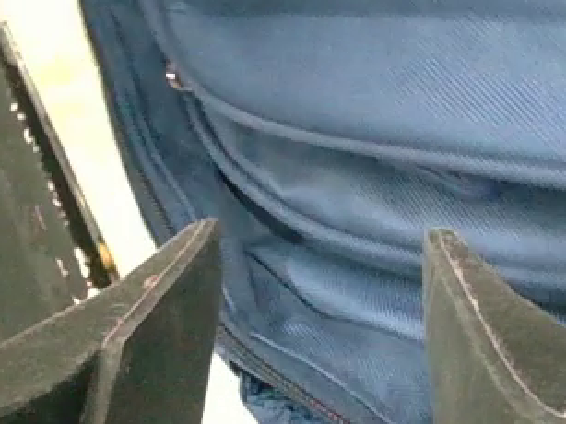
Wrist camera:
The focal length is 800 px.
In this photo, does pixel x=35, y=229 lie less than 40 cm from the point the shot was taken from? yes
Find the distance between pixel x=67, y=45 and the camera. I'd say 30.7 cm.
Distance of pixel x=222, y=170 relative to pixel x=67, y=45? ~12.0 cm
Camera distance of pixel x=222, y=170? About 22.0 cm.
